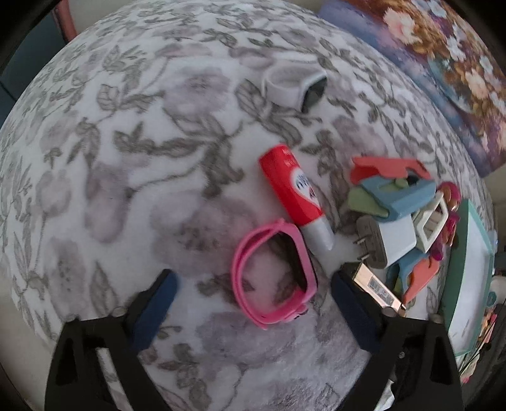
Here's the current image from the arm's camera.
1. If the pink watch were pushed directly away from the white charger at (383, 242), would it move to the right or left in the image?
left
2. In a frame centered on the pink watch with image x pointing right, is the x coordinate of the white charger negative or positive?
positive
